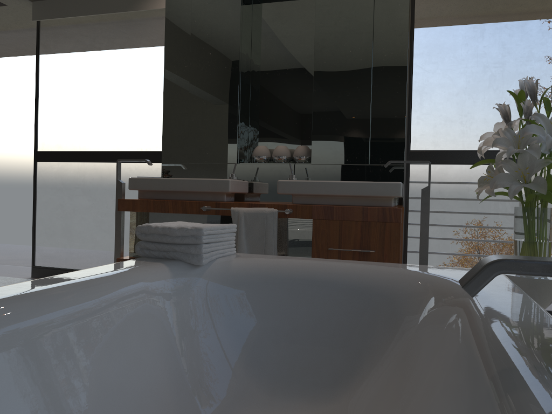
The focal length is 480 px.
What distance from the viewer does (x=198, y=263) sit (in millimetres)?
1767

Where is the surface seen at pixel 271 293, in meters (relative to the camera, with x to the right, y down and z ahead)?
(-0.02, 0.35, 1.81)

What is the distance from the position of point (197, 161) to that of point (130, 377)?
7.71 ft

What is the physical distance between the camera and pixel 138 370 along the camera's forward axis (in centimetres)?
138

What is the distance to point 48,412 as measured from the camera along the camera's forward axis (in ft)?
3.45

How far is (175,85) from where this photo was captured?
3.61 metres

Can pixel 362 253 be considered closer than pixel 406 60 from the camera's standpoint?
Yes

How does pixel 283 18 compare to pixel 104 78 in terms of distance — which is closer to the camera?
pixel 283 18

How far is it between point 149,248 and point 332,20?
217 centimetres

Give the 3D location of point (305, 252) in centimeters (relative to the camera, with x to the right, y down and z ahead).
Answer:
(18, 30, 290)

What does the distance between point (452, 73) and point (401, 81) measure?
8.67 feet

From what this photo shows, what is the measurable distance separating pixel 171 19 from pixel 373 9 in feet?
4.95

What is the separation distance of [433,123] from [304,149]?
2.66 m

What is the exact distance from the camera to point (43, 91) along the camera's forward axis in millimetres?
6744

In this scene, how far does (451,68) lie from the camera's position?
214 inches

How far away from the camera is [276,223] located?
2813 millimetres

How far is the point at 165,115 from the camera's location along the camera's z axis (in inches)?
143

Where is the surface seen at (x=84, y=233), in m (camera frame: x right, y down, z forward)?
(-2.53, 0.41, 6.33)

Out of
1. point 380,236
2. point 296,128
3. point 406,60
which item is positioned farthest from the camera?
point 296,128

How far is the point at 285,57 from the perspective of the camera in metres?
3.59

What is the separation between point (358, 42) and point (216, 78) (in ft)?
3.41

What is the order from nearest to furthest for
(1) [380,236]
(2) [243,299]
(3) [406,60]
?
1. (2) [243,299]
2. (1) [380,236]
3. (3) [406,60]

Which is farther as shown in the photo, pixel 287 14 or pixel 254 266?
pixel 287 14
